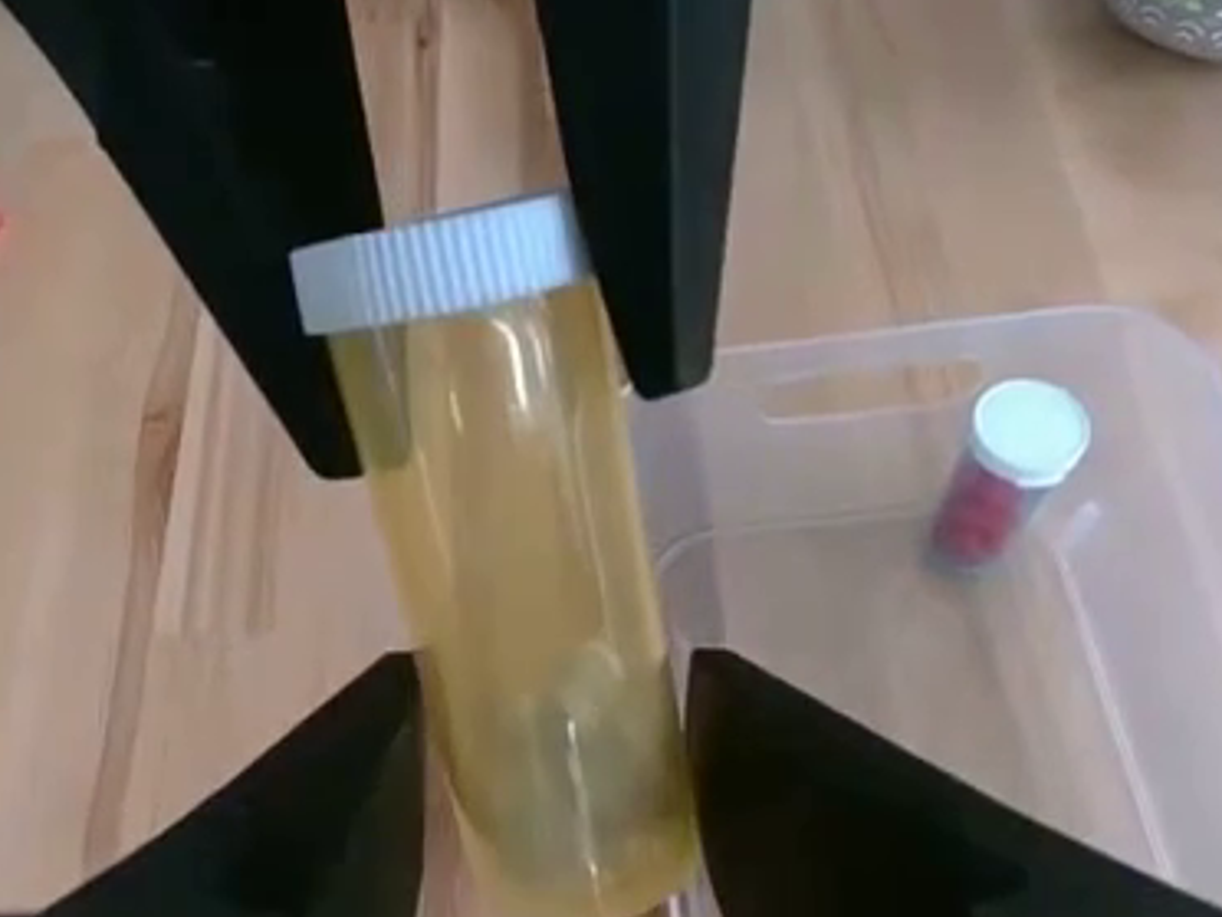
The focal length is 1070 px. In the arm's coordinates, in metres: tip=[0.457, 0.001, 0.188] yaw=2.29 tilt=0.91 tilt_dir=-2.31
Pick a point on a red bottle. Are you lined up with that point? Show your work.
Red bottle: at (990, 481)
Where the gripper would land if it went straight down: (575, 688)
Offset right in the picture ≈ 0.100 m
Offset up in the picture ≈ 0.102 m
Picture right, in the arm's axes = (cos(yaw), sin(yaw)) = (cos(2.29), sin(2.29)) = (-0.659, 0.752)
Picture up, in the arm's axes = (-sin(yaw), cos(yaw)) = (-0.752, -0.659)
Move = offset right · picture right + offset up · picture up = 0.100 · (-0.659, 0.752) + 0.102 · (-0.752, -0.659) = (-0.143, 0.008) m
New position = tip + move = (0.457, 0.001) + (-0.143, 0.008) = (0.314, 0.009) m
Distance to move = √((-0.143)² + 0.008²) = 0.143 m
Lined up (within 0.02 m)? 0.143 ≥ 0.02, so no
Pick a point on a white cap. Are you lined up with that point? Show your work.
White cap: at (435, 264)
Where the gripper would land if it went straight down: (575, 688)
Offset right in the picture ≈ -0.007 m
Offset up in the picture ≈ 0.019 m
Picture right, in the arm's axes = (cos(yaw), sin(yaw)) = (cos(2.29), sin(2.29)) = (-0.659, 0.752)
Picture up, in the arm's axes = (-sin(yaw), cos(yaw)) = (-0.752, -0.659)
Move = offset right · picture right + offset up · picture up = -0.007 · (-0.659, 0.752) + 0.019 · (-0.752, -0.659) = (-0.010, -0.018) m
New position = tip + move = (0.457, 0.001) + (-0.010, -0.018) = (0.447, -0.017) m
Distance to move = √((-0.010)² + (-0.018)²) = 0.021 m
Lined up (within 0.02 m)? 0.021 ≥ 0.02, so no
